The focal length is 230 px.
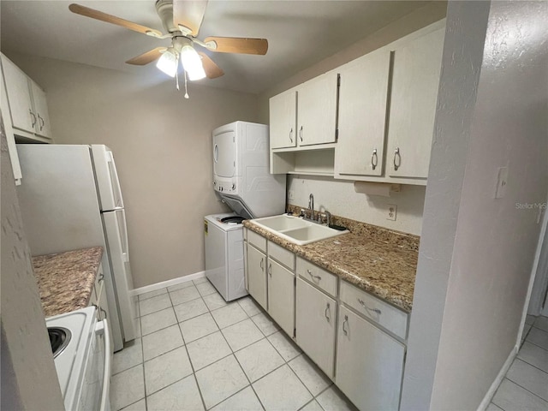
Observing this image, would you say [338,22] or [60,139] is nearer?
[338,22]

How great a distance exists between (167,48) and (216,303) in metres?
2.23

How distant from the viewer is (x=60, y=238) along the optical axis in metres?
1.54

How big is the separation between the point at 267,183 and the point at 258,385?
1.72 meters

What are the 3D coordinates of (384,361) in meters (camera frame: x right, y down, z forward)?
(0.53, 0.75, 1.09)

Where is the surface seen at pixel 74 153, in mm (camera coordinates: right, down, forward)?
(-1309, -339, 1489)

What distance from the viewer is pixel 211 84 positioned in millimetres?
2564

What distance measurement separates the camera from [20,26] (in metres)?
1.50

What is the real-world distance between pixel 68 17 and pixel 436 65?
2165 mm

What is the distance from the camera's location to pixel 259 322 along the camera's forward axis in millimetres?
2107

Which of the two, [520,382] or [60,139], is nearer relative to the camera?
[520,382]

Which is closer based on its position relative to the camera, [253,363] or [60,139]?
[253,363]

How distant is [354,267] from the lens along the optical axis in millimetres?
1229

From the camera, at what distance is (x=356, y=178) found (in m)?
1.54

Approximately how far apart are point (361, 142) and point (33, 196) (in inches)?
83.5

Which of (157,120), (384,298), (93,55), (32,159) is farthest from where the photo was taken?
(157,120)

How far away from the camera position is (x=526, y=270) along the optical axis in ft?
4.88

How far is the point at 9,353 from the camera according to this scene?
0.27m

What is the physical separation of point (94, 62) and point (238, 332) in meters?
2.71

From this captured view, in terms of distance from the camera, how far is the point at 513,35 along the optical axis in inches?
28.1

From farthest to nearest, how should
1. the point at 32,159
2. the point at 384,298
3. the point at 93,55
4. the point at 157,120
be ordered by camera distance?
the point at 157,120, the point at 93,55, the point at 32,159, the point at 384,298

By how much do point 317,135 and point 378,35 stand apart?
0.80 metres

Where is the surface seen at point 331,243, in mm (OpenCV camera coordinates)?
(412, 272, 1621)
